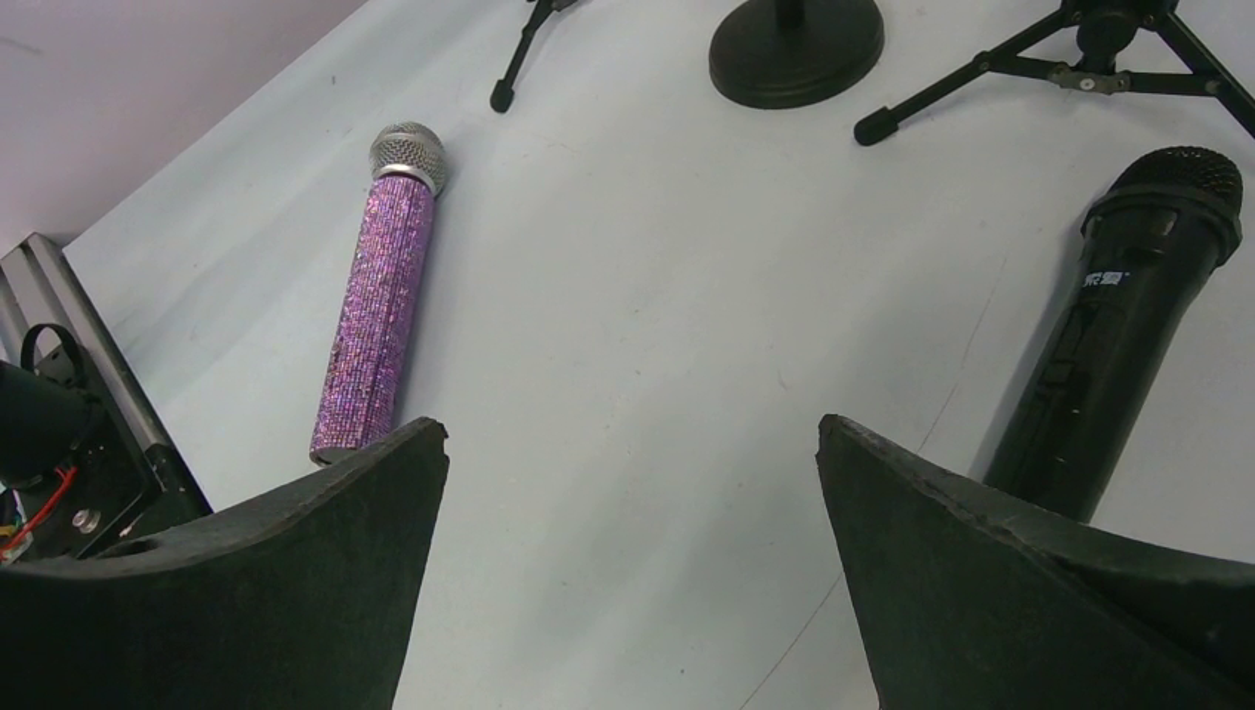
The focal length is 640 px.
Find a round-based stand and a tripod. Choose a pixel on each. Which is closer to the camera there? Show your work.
Round-based stand: at (795, 48), depth: about 39.3 cm
Tripod: at (1100, 40), depth: about 28.0 cm
Depths: 28.0 < 39.3
Closer: tripod
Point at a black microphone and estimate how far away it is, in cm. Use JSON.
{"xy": [1161, 232], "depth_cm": 23.7}
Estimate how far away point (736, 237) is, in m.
0.350
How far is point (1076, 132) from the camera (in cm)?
32.2
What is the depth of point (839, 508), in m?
0.135
